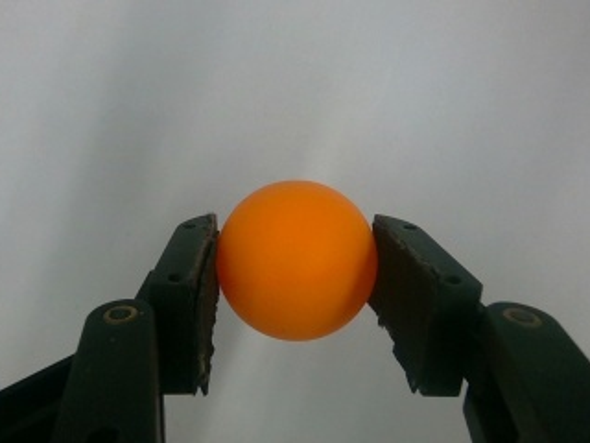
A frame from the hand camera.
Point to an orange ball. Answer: (295, 259)
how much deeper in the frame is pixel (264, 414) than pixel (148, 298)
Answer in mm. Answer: The gap is 119mm.
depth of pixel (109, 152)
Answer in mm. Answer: About 190mm from the camera.
